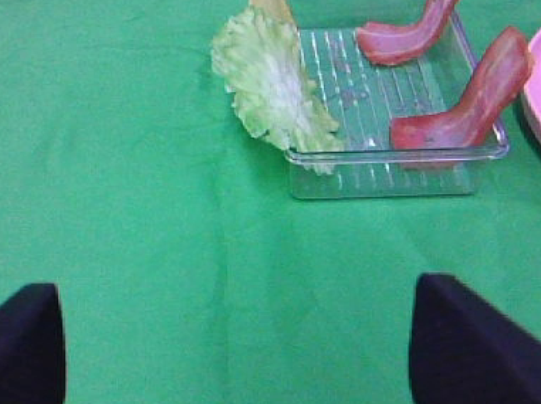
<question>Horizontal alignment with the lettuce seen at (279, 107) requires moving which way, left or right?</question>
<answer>Right</answer>
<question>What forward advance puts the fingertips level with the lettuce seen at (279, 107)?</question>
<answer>Approximately 12.0 inches</answer>
